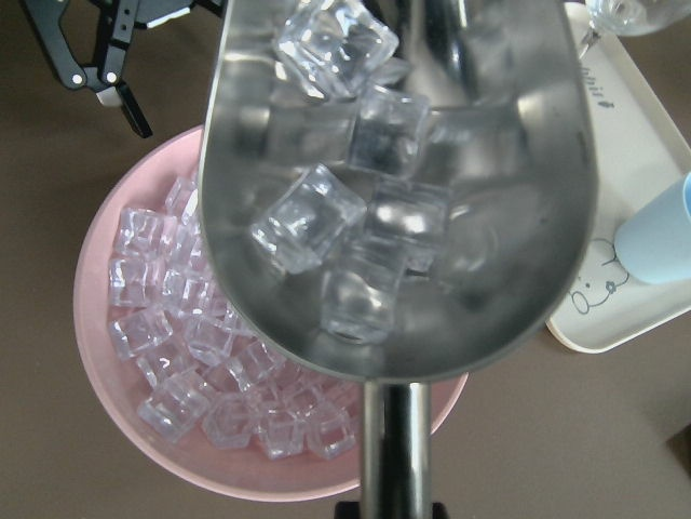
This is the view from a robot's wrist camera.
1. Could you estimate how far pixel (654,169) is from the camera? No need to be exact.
48cm or so.
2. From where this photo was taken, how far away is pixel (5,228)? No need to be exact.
It's about 33cm away.
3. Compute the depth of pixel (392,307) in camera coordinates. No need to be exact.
13cm, roughly.
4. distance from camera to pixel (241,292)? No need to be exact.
About 12cm.
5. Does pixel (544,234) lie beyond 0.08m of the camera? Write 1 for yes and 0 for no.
1
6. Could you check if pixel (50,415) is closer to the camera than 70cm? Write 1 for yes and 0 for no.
1
